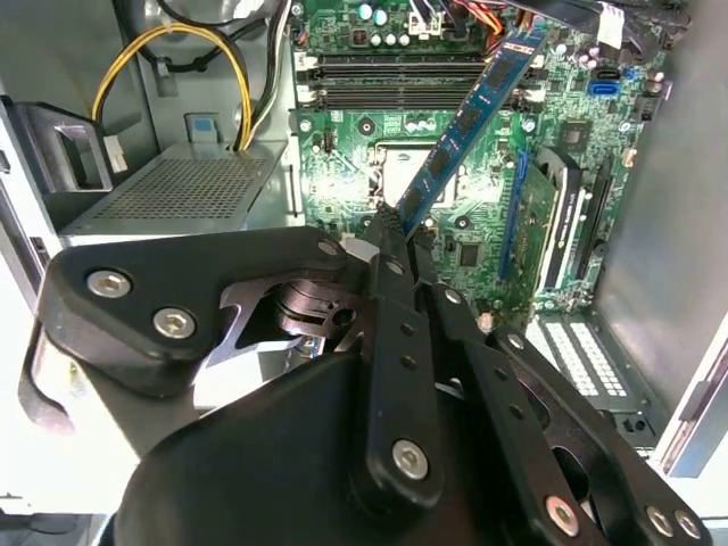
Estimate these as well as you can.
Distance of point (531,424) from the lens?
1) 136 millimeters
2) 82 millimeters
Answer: 2) 82 millimeters
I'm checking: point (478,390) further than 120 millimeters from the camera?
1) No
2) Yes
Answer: 1) No
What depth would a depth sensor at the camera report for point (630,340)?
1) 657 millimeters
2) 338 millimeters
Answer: 2) 338 millimeters
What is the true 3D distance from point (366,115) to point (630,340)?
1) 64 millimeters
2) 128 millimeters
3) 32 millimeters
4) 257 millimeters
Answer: 4) 257 millimeters
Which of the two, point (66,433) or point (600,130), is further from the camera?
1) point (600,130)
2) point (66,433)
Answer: 1) point (600,130)
